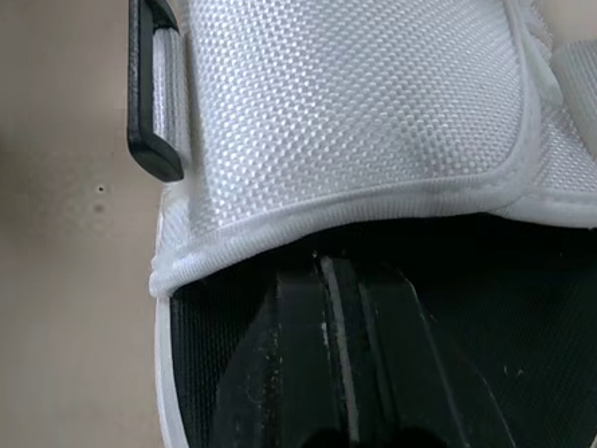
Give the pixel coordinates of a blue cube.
Not visible
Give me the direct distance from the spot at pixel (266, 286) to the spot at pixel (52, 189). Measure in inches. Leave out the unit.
3.2
